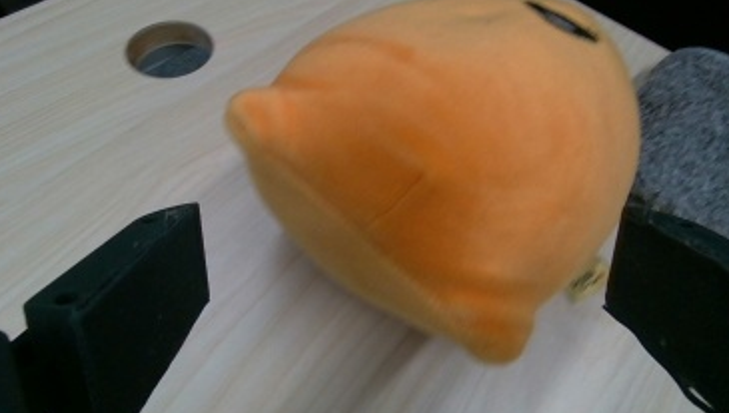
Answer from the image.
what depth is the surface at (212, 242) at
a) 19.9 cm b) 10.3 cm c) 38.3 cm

a) 19.9 cm

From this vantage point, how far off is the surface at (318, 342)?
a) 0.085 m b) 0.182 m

b) 0.182 m

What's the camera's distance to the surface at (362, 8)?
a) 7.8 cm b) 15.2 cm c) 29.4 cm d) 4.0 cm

c) 29.4 cm

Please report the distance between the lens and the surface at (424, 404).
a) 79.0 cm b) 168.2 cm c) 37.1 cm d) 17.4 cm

d) 17.4 cm

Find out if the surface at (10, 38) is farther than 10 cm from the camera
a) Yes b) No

a) Yes

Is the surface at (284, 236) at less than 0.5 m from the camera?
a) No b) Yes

b) Yes

